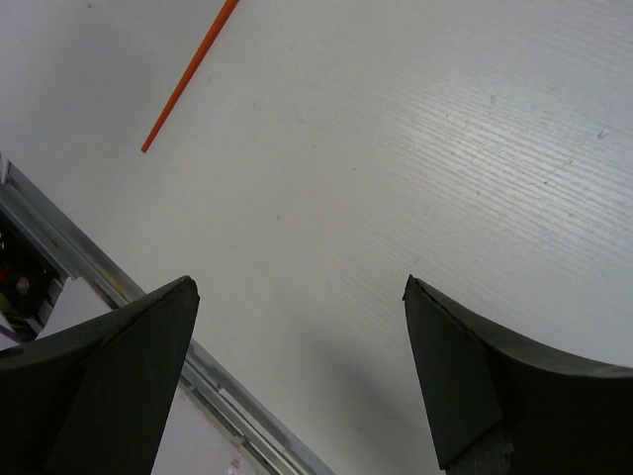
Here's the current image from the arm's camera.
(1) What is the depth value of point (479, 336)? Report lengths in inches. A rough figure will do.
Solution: 3in
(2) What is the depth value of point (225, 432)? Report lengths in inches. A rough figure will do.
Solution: 13in
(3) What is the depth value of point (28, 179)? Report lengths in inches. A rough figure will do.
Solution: 18in
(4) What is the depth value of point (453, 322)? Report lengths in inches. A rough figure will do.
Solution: 4in
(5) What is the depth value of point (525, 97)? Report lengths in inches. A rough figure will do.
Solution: 9in
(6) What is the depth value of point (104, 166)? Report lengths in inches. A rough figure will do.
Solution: 16in
